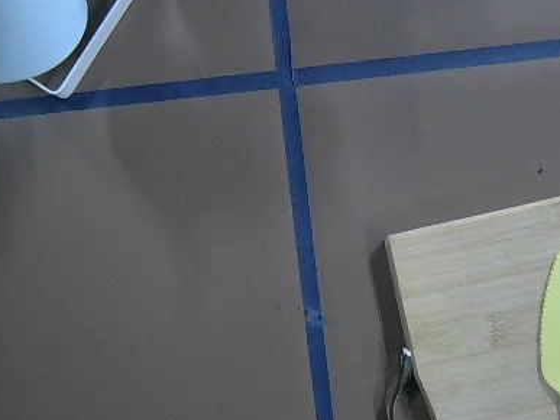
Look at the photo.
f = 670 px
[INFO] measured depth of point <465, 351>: 36.3 cm
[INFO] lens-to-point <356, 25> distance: 38.5 cm
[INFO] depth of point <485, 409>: 36.2 cm
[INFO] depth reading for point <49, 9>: 28.2 cm
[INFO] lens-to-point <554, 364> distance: 35.9 cm
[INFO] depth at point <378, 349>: 37.7 cm
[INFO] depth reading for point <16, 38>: 28.0 cm
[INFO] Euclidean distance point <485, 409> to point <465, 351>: 3.5 cm
